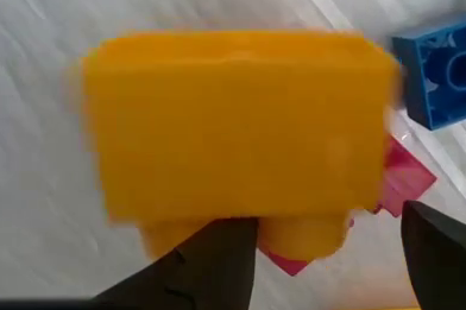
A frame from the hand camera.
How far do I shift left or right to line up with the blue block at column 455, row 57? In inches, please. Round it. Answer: Right by 2 in
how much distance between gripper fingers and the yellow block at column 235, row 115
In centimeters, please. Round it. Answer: 4 cm
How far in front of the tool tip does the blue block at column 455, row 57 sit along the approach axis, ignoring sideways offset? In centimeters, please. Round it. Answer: 3 cm
